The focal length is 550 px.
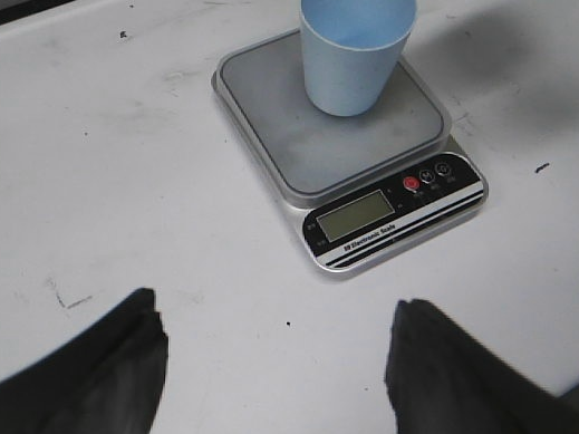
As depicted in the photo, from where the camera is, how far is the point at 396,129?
0.41 meters

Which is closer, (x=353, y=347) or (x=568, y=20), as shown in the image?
(x=353, y=347)

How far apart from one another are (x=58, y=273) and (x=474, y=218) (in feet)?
1.01

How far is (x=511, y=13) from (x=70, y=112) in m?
0.41

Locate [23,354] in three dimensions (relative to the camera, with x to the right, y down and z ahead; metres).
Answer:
(-0.172, 0.089, 0.359)

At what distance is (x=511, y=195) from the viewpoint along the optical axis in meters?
0.43

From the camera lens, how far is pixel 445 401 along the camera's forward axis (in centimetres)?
9.4

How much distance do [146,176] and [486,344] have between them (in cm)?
27.5

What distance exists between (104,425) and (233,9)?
478 mm

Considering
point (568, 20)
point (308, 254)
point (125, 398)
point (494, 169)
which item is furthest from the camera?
point (568, 20)

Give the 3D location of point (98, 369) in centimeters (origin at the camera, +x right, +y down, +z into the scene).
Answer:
(-2.9, 2.3, 8.4)

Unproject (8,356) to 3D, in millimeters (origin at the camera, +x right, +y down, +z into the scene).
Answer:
(-182, 90, 358)

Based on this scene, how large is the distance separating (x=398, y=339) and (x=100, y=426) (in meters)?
0.06

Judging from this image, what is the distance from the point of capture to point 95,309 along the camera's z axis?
1.231 feet

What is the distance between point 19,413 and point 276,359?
0.990 ft

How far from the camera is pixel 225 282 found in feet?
1.27

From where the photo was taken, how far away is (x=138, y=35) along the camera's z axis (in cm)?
48.9

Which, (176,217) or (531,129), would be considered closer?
(176,217)

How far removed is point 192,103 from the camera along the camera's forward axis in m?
0.46

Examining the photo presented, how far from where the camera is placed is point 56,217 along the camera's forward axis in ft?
1.33

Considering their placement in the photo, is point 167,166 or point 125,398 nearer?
point 125,398

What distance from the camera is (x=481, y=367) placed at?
3.46 inches

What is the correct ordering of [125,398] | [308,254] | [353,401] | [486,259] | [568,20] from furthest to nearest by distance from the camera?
[568,20]
[486,259]
[308,254]
[353,401]
[125,398]
